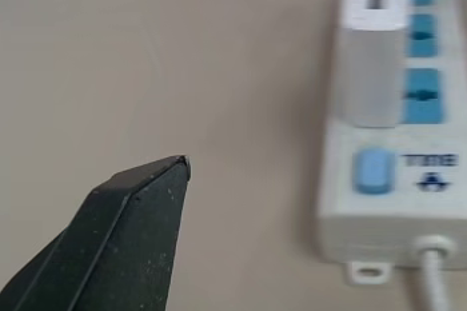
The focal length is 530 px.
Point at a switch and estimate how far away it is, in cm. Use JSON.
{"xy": [372, 162], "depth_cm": 18.4}
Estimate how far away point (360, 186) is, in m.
0.178
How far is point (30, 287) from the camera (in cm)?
6.2
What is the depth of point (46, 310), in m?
0.059
